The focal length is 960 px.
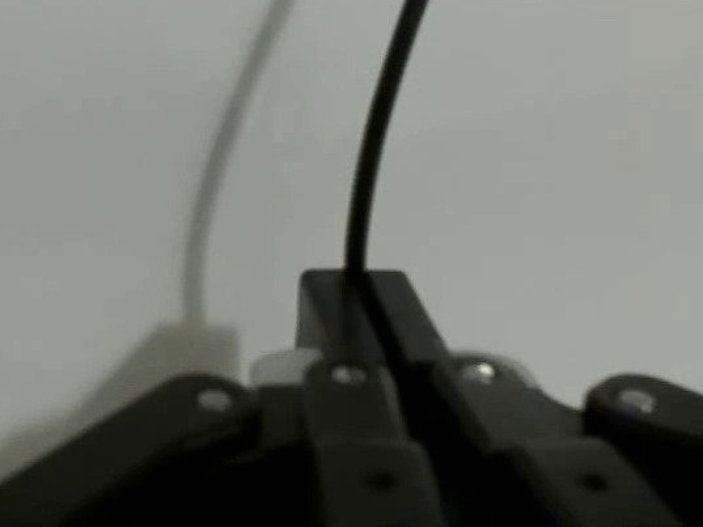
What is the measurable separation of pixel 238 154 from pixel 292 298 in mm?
35

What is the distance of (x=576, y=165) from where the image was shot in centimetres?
21.5

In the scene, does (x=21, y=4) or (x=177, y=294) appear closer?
(x=21, y=4)

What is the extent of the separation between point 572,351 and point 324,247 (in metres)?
0.060

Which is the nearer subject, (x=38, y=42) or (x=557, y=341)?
(x=38, y=42)

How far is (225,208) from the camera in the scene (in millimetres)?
203

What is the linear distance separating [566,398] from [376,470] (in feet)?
0.438

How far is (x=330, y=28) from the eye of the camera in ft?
0.648

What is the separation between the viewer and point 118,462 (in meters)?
0.105

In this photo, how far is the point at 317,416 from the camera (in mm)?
119

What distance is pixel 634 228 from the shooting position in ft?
0.730

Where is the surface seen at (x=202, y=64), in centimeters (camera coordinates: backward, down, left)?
(-19.3, -4.1, 3.0)

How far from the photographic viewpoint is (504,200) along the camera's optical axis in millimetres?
213

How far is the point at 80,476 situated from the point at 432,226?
12.3 cm

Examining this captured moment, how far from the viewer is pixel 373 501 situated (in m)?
0.097

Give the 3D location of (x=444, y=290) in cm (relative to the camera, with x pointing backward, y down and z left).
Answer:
(-21.5, 0.6, -1.9)

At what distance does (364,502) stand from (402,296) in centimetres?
6.4

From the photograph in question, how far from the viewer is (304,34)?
0.197 meters

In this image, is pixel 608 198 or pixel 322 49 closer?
pixel 322 49

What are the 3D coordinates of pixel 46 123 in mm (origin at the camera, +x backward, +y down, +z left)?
(-187, -28, 61)

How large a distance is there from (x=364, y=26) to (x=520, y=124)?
39 millimetres
